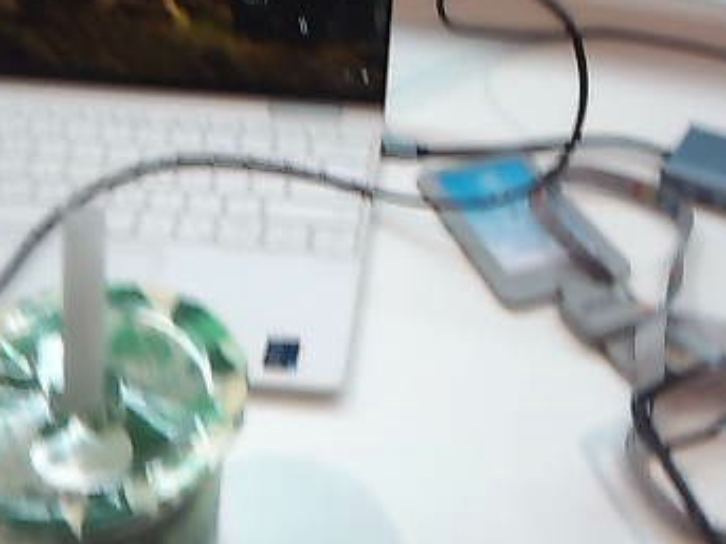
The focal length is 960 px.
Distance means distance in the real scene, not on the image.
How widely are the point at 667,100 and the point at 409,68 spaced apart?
0.15m

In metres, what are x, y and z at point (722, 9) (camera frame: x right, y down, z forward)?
(0.247, -0.181, 0.656)

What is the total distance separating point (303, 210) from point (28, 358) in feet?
0.68

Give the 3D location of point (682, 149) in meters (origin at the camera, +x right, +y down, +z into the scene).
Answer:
(0.166, -0.064, 0.499)

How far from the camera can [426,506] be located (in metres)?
0.35

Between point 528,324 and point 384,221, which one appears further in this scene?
point 384,221

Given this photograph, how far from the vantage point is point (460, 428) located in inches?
15.01

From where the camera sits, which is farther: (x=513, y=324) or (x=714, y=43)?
(x=714, y=43)

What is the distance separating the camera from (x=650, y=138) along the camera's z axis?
535 millimetres

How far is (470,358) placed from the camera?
40.8 centimetres

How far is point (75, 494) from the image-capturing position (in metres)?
0.24

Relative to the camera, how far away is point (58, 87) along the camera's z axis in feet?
1.79

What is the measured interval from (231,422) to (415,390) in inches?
5.68

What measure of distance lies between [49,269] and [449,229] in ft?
0.61

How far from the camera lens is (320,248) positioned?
0.45 meters

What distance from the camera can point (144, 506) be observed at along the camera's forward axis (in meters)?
0.24

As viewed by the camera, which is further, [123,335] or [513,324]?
[513,324]
